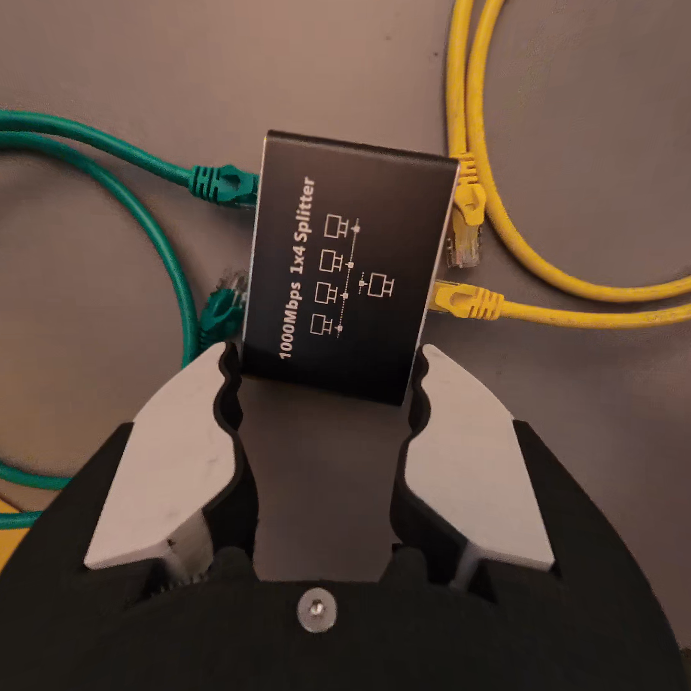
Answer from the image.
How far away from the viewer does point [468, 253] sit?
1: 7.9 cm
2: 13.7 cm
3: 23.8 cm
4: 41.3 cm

2

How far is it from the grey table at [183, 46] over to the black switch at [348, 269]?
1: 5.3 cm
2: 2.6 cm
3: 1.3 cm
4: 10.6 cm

4

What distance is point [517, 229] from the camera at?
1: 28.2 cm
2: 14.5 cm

2

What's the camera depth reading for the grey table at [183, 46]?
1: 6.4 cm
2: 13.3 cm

2

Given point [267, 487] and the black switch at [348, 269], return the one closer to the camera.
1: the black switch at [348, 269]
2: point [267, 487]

1

